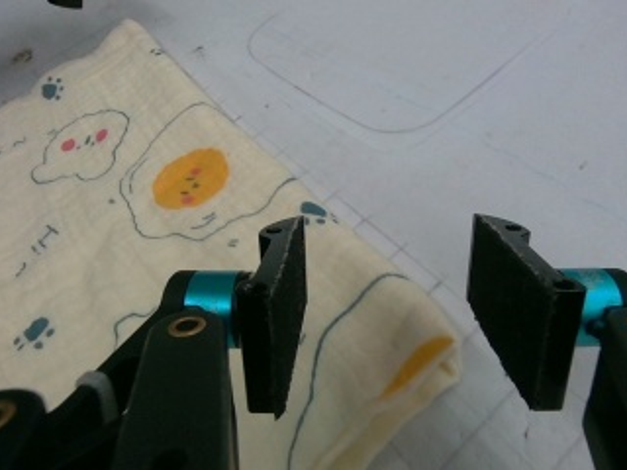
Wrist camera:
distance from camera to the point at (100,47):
11.5 in
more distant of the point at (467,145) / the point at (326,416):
The point at (467,145)
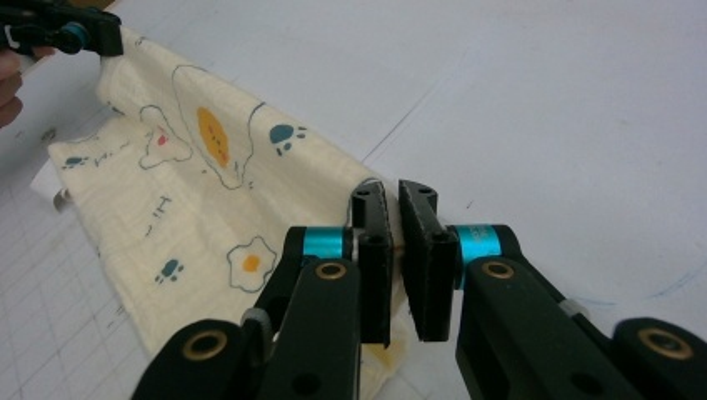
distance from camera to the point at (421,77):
8.2 in
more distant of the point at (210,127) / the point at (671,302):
The point at (210,127)
